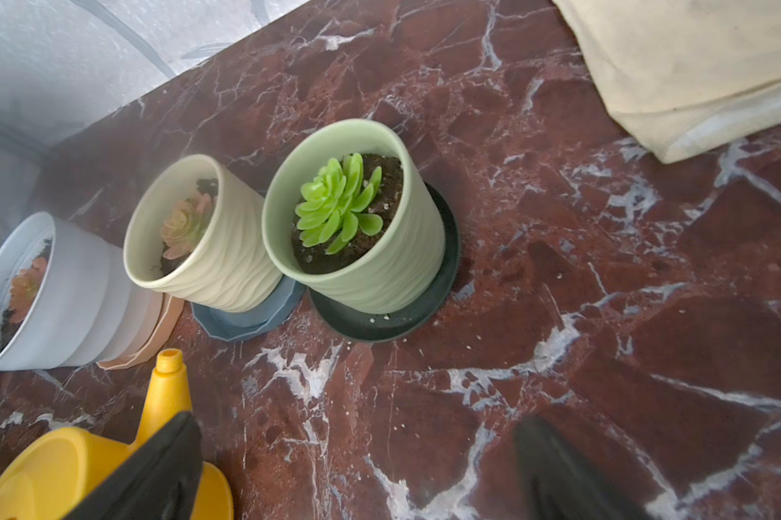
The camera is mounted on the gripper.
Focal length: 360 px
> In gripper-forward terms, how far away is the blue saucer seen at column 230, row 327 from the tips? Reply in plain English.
Measured along the approach axis, the fingertips are short of the blue saucer by 19.6 cm.
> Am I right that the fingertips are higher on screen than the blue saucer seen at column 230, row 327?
No.
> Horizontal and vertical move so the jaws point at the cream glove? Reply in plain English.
For the TCP to aim directly at the cream glove, the required in-plane correction is 24.2 cm to the right and 9.2 cm up.
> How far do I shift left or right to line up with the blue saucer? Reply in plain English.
The off-center distance of the blue saucer from the gripper centerline is 11.8 cm to the left.
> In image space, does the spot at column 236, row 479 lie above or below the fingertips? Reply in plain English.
The spot at column 236, row 479 appears below the fingertips in the photo.
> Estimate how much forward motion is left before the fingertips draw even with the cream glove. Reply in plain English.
The axial distance from the jaws to the cream glove is 21.0 cm.
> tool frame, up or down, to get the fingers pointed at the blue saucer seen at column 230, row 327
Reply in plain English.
To aim directly at the blue saucer seen at column 230, row 327, the end effector must shift, in its own frame, down.
